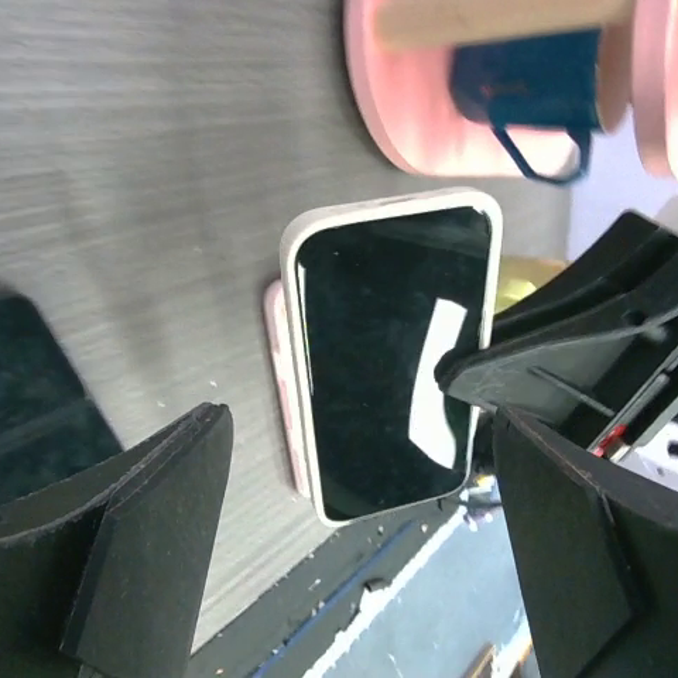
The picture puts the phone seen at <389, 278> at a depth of 187 millimeters.
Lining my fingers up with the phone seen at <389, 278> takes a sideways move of 9 millimeters right.
